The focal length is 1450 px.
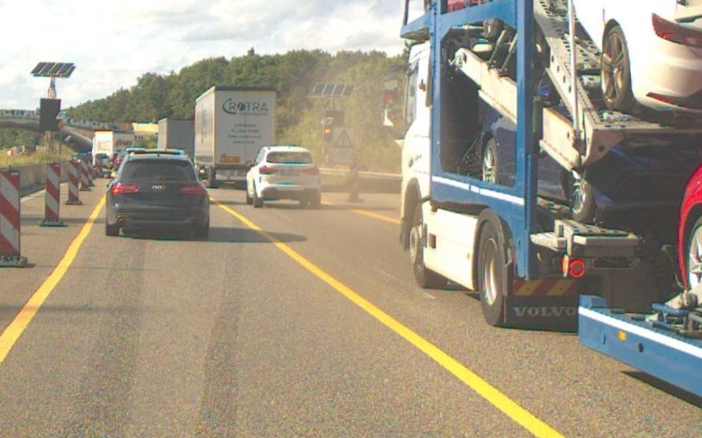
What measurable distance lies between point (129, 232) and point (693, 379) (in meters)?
18.5

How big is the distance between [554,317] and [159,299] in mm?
4236

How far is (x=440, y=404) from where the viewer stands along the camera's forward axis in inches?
358

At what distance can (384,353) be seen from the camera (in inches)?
450

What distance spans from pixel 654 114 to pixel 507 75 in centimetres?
292

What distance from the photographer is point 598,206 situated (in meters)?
12.0

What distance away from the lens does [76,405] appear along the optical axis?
27.9 feet

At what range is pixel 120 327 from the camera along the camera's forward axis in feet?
40.3

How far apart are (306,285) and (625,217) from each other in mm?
5796

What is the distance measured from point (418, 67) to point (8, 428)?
1074 centimetres

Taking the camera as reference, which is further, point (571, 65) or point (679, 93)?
point (571, 65)

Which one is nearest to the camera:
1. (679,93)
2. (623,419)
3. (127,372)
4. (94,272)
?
(623,419)

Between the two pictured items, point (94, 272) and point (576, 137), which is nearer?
point (576, 137)

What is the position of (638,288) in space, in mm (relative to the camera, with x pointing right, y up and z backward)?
(2378, -543, -12475)

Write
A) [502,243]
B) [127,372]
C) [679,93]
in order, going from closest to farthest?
[127,372]
[679,93]
[502,243]

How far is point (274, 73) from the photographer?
58993 mm

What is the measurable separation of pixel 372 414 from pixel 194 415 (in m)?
1.04

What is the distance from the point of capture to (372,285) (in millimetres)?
17308

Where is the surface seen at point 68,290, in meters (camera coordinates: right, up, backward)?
(-3.03, -0.74, -15.47)

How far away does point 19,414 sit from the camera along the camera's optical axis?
8301 millimetres

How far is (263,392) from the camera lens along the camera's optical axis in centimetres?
932

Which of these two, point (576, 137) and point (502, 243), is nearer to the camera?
point (576, 137)

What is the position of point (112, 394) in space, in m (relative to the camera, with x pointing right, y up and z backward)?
(-1.49, -1.04, -9.02)
